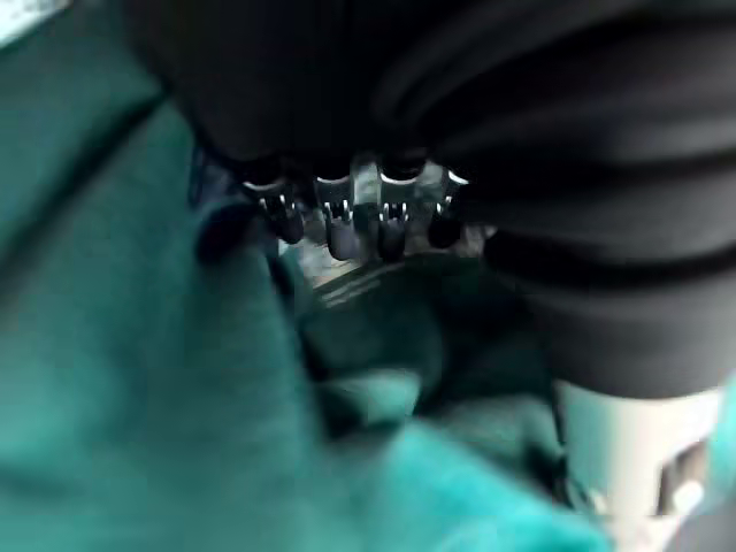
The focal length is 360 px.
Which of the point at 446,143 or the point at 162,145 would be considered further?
the point at 162,145

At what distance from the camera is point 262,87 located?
72mm

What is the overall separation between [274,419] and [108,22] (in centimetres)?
9.1

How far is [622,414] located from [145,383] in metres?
0.089

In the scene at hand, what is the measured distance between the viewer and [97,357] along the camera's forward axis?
66mm

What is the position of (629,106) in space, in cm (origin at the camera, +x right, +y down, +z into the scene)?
(2.8, -2.1, 4.0)

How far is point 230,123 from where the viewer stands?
0.081m

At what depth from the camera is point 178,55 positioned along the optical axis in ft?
0.248

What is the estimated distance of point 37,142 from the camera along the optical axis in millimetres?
69

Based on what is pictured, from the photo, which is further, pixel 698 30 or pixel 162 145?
pixel 162 145

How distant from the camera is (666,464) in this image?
92 mm

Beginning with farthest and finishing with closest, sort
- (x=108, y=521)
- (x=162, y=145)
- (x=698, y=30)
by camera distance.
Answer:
(x=162, y=145)
(x=108, y=521)
(x=698, y=30)

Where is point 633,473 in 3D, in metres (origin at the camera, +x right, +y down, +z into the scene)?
(0.065, 0.045, 0.092)

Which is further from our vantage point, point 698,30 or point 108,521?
point 108,521

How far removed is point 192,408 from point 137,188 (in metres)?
0.051

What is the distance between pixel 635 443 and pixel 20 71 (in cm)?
13.5

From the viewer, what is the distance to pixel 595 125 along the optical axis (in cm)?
4.3

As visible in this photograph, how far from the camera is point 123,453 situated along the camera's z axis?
0.205 ft

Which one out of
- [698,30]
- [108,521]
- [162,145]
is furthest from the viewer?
[162,145]

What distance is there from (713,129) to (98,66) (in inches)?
4.36

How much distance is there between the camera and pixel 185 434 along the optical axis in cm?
6.6

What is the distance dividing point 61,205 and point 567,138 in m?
0.089

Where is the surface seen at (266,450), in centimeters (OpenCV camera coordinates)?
(-2.0, 2.8, 6.6)
